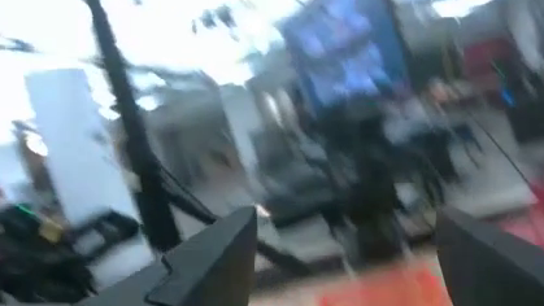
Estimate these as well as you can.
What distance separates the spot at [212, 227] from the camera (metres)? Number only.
0.090
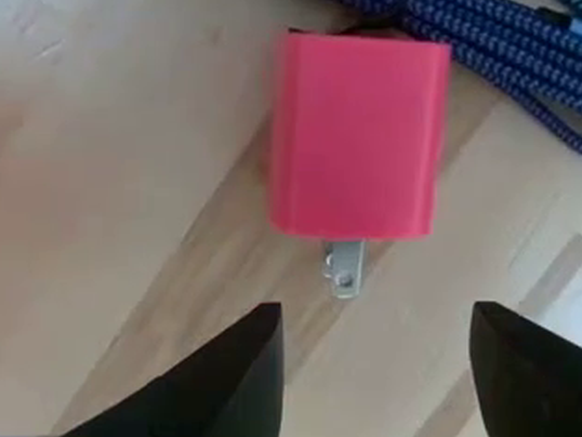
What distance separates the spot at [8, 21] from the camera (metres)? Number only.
0.130
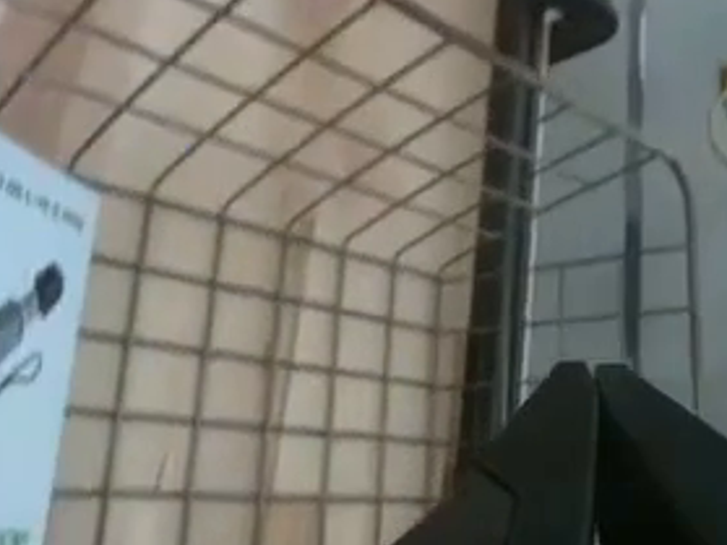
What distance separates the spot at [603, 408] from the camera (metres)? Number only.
0.087
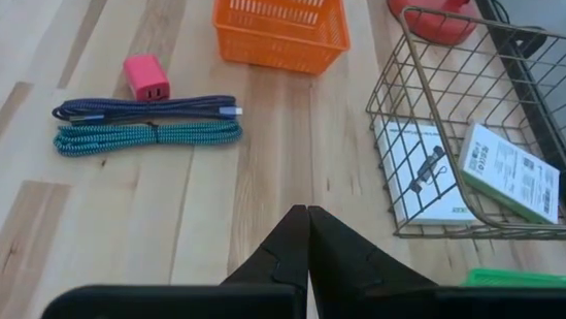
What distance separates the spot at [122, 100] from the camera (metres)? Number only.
0.317
